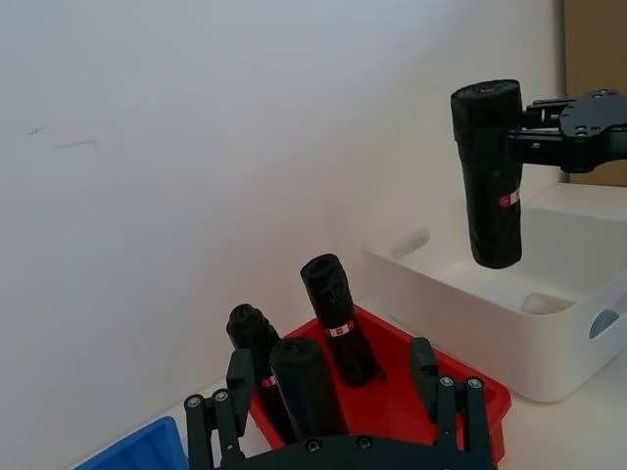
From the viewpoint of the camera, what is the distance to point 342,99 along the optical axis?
0.552m

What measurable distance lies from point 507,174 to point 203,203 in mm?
347

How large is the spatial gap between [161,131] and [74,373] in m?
0.301

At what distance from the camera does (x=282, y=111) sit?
51.4 centimetres

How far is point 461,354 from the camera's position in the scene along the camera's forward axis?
427 mm

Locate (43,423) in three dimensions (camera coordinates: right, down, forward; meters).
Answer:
(-0.313, 0.224, 0.441)

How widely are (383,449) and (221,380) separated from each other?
18.41 inches

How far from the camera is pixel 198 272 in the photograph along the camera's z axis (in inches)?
19.61

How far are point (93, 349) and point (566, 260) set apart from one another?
0.585 m

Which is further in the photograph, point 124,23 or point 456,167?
point 456,167

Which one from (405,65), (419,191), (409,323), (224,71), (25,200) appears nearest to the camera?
(25,200)

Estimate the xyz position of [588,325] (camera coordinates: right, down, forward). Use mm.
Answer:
(234, 82, 327)

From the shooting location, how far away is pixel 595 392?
36.9 centimetres

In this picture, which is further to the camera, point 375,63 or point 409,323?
point 375,63

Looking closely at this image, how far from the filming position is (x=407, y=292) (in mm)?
476

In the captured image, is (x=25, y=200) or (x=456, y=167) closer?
(x=25, y=200)

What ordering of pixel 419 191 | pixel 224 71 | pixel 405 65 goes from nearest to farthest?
pixel 224 71
pixel 405 65
pixel 419 191

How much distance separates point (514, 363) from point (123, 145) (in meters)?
0.464

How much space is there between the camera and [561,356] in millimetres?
331

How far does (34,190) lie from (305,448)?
41.4 cm

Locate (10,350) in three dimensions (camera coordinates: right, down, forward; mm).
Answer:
(-329, 130, 412)

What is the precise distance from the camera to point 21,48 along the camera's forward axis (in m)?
0.376

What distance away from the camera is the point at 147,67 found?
0.430m
